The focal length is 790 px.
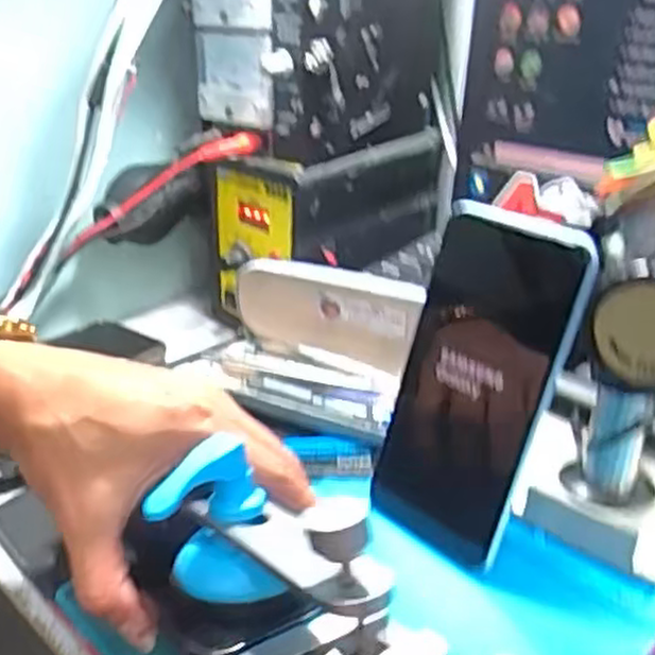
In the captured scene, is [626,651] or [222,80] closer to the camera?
[626,651]

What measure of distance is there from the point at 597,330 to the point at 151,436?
174 millimetres

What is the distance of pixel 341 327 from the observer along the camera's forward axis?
53.8 centimetres

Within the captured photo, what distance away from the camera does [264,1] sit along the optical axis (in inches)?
20.04

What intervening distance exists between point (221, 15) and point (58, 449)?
0.333 meters

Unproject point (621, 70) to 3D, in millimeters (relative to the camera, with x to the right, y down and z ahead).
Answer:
(160, -143, 476)

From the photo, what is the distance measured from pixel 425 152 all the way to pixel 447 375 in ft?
0.863

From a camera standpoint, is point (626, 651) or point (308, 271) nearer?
point (626, 651)

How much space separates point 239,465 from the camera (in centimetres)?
28.3

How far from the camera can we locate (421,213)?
0.620 m

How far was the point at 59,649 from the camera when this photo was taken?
1.130 ft

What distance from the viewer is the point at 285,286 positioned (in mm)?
539

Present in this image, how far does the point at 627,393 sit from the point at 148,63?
394 millimetres

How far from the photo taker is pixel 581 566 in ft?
1.299

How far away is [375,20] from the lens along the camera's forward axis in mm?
533

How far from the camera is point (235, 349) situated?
1.776ft

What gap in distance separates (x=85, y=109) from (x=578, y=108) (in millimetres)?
297

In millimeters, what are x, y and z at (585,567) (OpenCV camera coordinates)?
(121, 116, 396)

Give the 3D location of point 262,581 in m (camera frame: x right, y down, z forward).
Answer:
(-0.024, 0.091, 0.277)

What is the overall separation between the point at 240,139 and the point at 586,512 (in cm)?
31.3
